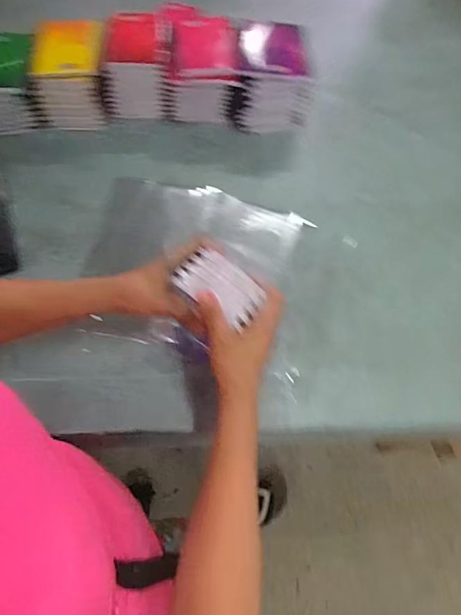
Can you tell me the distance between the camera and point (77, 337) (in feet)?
1.890

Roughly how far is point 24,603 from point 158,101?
27.40 inches

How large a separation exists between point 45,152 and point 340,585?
4.211 ft

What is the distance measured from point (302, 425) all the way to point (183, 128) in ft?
1.734

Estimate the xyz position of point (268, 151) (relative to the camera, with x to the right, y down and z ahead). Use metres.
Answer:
(0.063, -0.259, 0.714)

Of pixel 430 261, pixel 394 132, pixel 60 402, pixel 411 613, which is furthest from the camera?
pixel 411 613

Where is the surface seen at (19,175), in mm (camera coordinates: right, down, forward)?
(-340, -213, 692)

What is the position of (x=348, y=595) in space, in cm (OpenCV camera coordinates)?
(30.7, 74.8, 125.3)

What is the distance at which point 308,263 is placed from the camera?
2.123 feet

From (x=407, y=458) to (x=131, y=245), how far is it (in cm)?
106.8

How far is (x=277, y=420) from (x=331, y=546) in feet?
3.114

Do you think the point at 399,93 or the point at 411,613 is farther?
the point at 411,613

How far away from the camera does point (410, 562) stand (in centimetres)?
125.5

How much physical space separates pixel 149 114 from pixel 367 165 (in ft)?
1.259

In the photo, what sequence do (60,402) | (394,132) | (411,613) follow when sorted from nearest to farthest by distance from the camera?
1. (60,402)
2. (394,132)
3. (411,613)

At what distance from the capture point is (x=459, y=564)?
1218 millimetres

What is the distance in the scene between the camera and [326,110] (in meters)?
0.734

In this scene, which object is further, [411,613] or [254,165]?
[411,613]

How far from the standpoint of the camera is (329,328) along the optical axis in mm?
596

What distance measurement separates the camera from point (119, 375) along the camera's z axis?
56.4 centimetres

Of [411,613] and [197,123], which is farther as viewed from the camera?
[411,613]

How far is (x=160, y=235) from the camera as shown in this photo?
671mm

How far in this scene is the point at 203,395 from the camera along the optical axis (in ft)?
1.817
